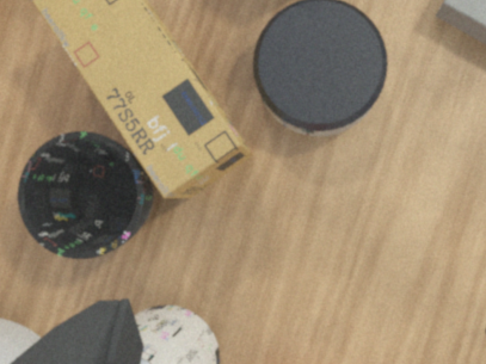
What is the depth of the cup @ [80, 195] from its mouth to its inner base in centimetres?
5.0 centimetres
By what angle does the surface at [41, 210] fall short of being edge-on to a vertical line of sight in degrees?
8°
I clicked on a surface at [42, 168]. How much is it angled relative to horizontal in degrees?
83°
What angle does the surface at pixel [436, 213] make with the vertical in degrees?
90°
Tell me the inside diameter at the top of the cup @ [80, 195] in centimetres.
6.7 centimetres
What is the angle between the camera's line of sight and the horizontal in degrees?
82°
